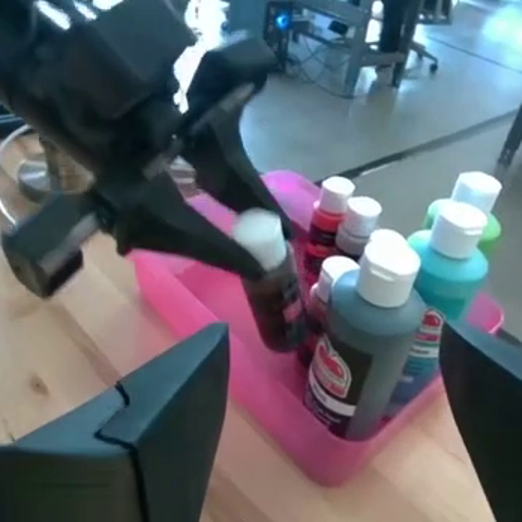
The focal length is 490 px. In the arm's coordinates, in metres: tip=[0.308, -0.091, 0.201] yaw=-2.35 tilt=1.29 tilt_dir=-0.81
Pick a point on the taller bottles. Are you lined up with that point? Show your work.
Taller bottles: pixel (414, 305)
Where the gripper would land if it went straight down: below the image
Error right in the image ≈ 0.054 m
Error up in the image ≈ 0.106 m
Image right, in the arm's axes = (cos(yaw), sin(yaw)) = (cos(-2.35), sin(-2.35)) = (-0.703, -0.711)
Image up, in the arm's axes = (-sin(yaw), cos(yaw)) = (0.711, -0.703)
Move = error right × image right + error up × image up = 0.054 × (-0.703, -0.711) + 0.106 × (0.711, -0.703) = (0.037, -0.113) m
Goal = tip + move = (0.308, -0.091) + (0.037, -0.113) = (0.345, -0.204) m
Distance to move = √(0.037² + (-0.113)²) = 0.119 m
Lined up (within 0.02 m)? 0.119 ≥ 0.02, so no
